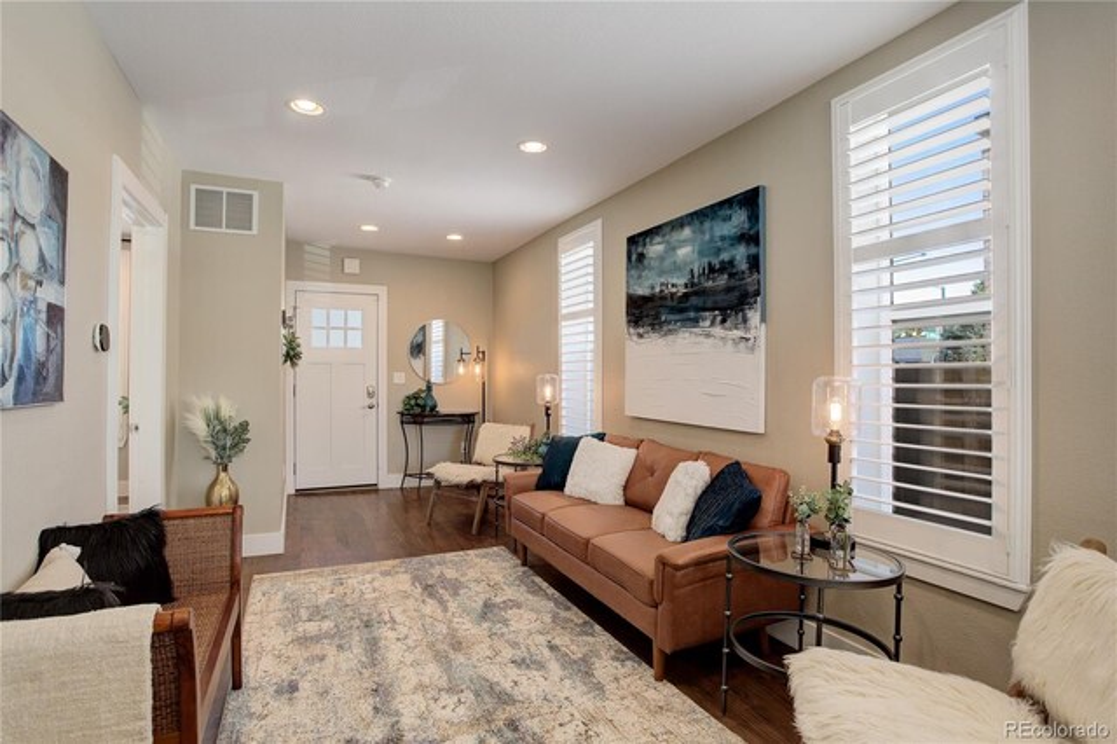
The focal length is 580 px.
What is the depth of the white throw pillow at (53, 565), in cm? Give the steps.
Endpoints: (15, 591), (86, 573)
Actual span ~ 20.9 cm
Apparent span = sqrt((86 - 15)**2 + (591 - 573)**2) = 73 px
Depth = focal length * actual span / apparent span = 580 * 20.9 / 73 = 166.1 cm
